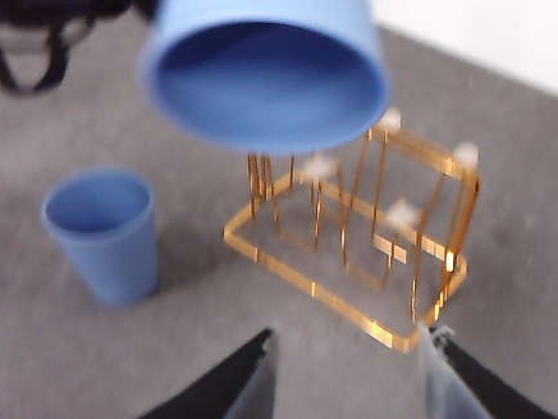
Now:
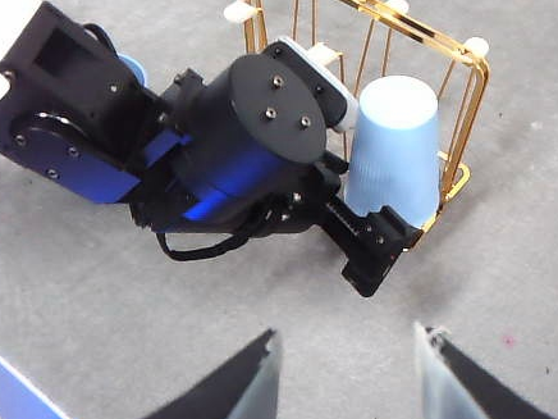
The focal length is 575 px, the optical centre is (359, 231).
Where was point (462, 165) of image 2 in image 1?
[461, 261]
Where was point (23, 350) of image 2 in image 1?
out of view
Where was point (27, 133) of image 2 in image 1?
moved
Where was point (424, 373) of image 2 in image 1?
on the gripper
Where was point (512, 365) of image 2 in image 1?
out of view
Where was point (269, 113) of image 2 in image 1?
moved
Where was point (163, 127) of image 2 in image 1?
moved
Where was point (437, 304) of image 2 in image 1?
hidden
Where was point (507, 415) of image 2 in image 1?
on the gripper
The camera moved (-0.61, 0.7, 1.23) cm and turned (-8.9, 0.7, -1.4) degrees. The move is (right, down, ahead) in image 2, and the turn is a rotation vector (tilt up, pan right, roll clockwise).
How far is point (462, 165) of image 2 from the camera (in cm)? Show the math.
Match in image 1: (461, 261)
Lens distortion: small
Corrected for the turn = (461, 261) rotated by (8.9, -0.7, 1.4) degrees = (454, 174)
Disparity in y = 174 - 165 = 9 px, too small to triangulate
Estimated depth ≈ 57.6 cm
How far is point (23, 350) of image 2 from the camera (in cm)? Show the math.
Match in image 1: out of view, so can't triangulate
Estimated depth ≈ 42.7 cm
